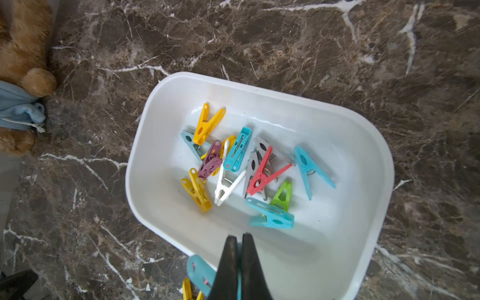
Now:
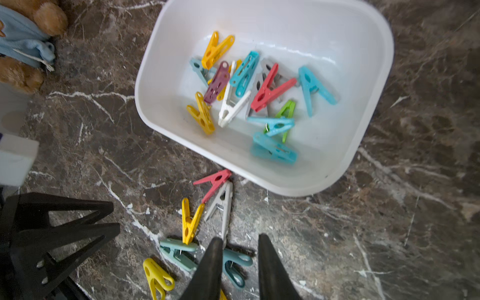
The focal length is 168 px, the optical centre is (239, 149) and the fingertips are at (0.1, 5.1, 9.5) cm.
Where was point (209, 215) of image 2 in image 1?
out of view
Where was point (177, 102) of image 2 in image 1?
[171, 175]
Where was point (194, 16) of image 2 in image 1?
[183, 95]
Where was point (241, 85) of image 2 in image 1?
[235, 167]
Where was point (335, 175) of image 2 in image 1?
out of view
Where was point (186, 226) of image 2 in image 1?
out of view
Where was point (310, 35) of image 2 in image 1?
[304, 121]
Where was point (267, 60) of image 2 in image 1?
[260, 136]
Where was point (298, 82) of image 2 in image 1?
[294, 162]
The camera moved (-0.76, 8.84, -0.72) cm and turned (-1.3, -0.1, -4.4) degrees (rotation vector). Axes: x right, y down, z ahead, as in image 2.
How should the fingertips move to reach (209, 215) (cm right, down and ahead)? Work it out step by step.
In image 1: out of view, so can't triangulate
Depth ≈ 22.2 cm
Right of the camera ≈ -3.9 cm
Down from the camera ≈ 8.1 cm
From the fingertips = (right, down, depth) − fingertips = (-3.9, 8.1, 22.2) − (0.1, 5.1, 9.5) = (-4.0, 3.0, 12.7) cm
Between the fingers? no
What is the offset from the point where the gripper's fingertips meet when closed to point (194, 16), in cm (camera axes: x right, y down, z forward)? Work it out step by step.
In image 1: (183, 95)
Lens distortion: small, but non-square pixels can throw off triangulation
Depth ≈ 22.2 cm
Right of the camera ≈ -5.8 cm
Down from the camera ≈ -16.3 cm
From the fingertips = (right, down, depth) − fingertips = (-5.8, -16.3, 22.2) − (0.1, 5.1, 9.5) = (-5.9, -21.4, 12.7) cm
Between the fingers? no
